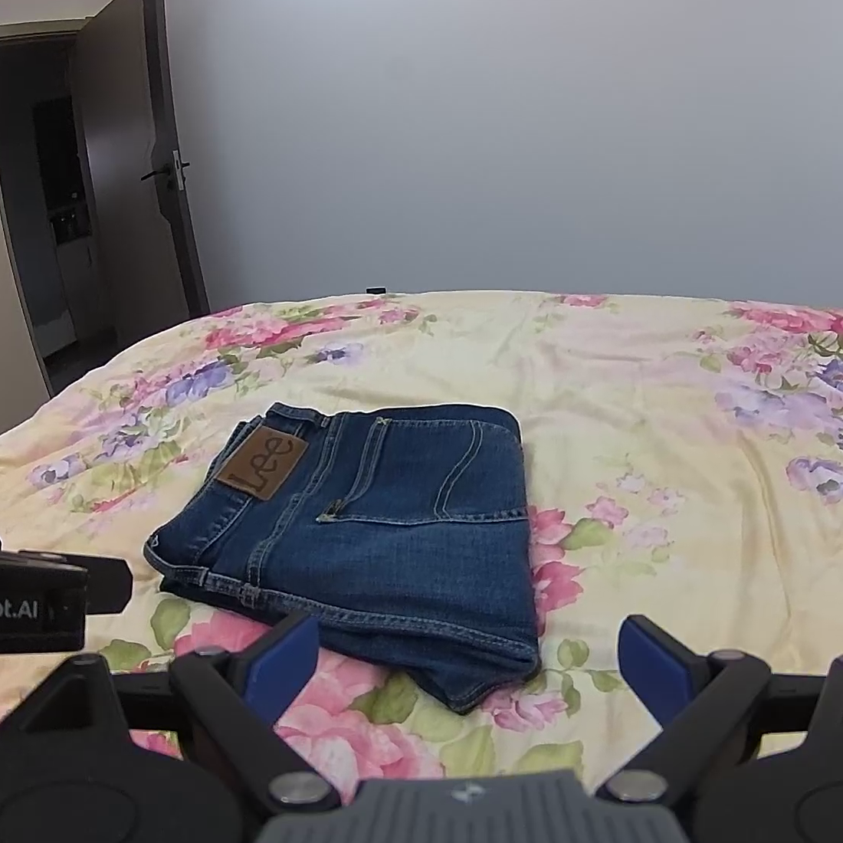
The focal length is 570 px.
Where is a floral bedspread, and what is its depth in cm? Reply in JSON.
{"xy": [793, 487], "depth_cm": 41.1}
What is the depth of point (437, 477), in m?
0.42
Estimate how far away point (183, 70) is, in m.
1.75
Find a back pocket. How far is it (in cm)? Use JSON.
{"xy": [419, 470], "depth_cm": 43.1}
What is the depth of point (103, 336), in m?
3.39
